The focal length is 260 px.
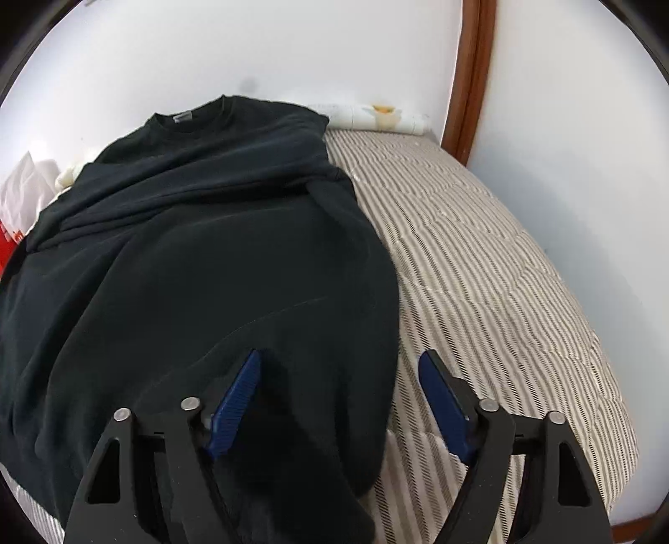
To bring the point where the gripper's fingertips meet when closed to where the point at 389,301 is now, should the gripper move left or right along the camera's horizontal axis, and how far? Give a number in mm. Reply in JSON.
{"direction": "right", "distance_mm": 28}

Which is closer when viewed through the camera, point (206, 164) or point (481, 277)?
point (481, 277)

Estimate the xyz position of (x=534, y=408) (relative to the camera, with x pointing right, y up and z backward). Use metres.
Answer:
(0.128, -0.080, -0.118)

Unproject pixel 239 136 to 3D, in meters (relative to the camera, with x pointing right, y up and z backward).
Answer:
(-0.124, 0.187, -0.268)

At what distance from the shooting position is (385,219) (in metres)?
0.23

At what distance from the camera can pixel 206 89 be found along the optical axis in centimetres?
32.8

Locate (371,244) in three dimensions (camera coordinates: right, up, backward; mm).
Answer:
(22, 28, -170)

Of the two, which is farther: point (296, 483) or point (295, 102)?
point (295, 102)

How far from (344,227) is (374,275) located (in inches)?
1.89

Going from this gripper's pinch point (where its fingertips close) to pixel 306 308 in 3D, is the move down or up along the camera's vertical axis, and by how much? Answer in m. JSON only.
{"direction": "up", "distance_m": 0.024}

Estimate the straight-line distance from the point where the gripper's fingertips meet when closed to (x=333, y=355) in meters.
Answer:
0.007

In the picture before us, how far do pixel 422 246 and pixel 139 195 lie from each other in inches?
11.59

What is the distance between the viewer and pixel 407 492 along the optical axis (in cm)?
9.3

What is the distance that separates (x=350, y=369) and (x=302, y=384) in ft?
0.08

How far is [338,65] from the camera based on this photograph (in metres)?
0.35

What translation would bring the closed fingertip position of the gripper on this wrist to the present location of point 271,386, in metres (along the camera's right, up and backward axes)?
(-0.033, -0.011, 0.017)

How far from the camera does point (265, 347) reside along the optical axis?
12.2 cm

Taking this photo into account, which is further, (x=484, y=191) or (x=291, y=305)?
(x=484, y=191)

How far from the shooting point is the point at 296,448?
92 mm

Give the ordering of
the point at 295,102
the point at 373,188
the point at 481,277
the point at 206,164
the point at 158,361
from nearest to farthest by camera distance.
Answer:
the point at 158,361, the point at 481,277, the point at 206,164, the point at 373,188, the point at 295,102

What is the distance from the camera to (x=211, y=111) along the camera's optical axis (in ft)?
1.09

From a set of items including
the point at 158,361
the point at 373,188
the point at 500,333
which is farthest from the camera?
the point at 373,188

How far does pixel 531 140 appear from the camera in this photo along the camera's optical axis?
293mm

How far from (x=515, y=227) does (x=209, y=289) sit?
1.044 feet

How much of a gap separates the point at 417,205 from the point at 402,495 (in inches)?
9.88

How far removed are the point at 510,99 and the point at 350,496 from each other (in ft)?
1.88

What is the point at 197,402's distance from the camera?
6.9 centimetres
